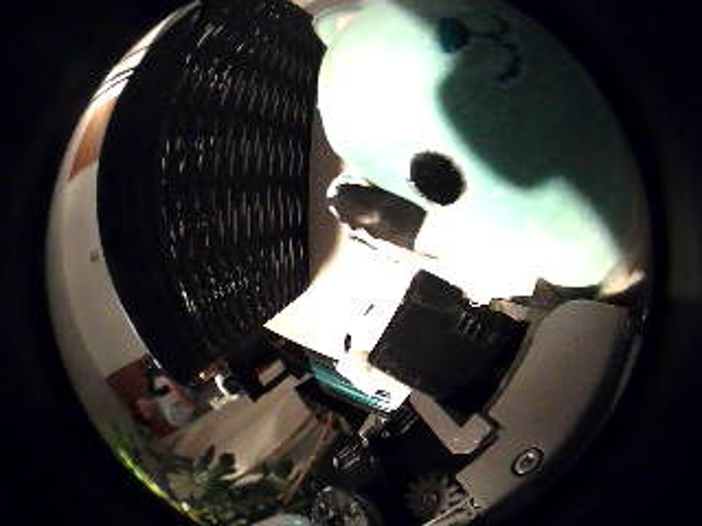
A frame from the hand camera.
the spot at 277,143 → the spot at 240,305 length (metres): 0.113
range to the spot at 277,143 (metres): 0.091
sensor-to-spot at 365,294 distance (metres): 0.133
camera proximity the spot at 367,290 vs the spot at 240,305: spot at 240,305
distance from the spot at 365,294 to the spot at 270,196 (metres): 0.102
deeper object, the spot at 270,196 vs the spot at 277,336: spot at 277,336
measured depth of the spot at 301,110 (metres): 0.095
